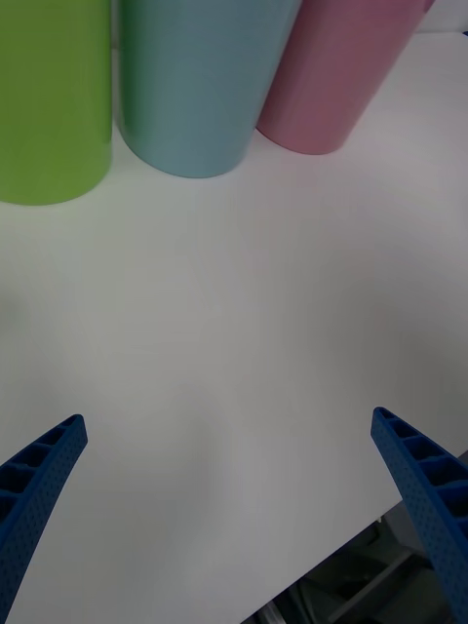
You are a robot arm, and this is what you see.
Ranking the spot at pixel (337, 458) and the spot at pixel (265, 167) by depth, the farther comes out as the spot at pixel (265, 167).
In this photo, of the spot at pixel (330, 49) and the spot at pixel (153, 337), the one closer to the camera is the spot at pixel (153, 337).
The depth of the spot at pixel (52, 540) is 0.235 meters.
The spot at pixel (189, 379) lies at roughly 0.306 meters from the camera.
